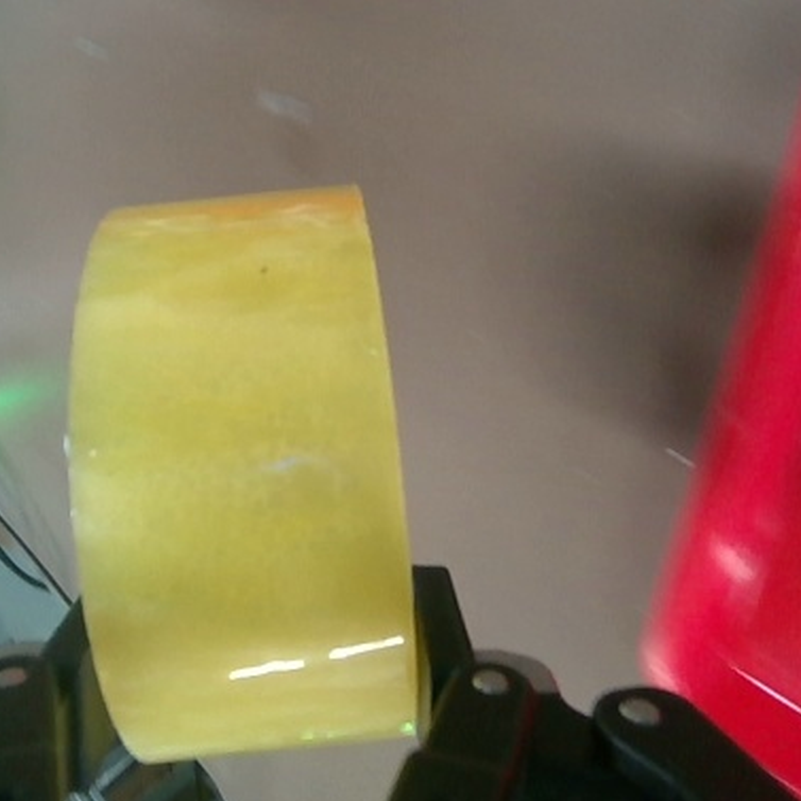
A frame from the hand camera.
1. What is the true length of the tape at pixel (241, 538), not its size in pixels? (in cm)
approx. 9.4 cm
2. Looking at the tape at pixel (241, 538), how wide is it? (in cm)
approx. 4.9 cm
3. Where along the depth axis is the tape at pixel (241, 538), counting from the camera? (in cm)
approx. 12.2 cm
